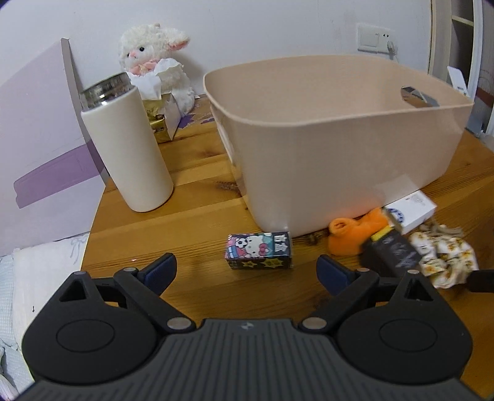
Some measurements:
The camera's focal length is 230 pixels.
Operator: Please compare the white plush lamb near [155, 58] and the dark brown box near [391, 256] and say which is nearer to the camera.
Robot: That's the dark brown box.
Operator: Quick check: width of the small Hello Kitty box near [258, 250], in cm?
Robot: Something like 2.9 cm.
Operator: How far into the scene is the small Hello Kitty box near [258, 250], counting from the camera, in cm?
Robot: Roughly 17.0 cm.
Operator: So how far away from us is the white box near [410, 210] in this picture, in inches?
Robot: Close to 7.3 in.
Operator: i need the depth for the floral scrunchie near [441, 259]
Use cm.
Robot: It's roughly 13.5 cm from the lens.
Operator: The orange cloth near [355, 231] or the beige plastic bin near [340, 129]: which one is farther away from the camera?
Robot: The orange cloth is more distant.
